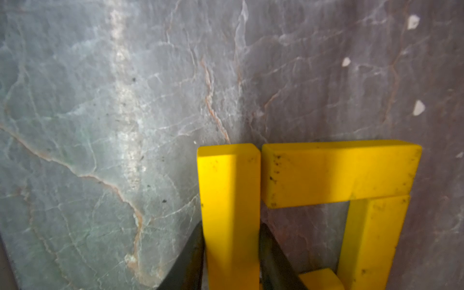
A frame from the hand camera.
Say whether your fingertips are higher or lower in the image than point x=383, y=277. higher
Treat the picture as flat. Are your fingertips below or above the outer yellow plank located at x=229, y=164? below
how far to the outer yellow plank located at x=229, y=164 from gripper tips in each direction left 0.0 cm, up 4.8 cm and back 0.3 cm
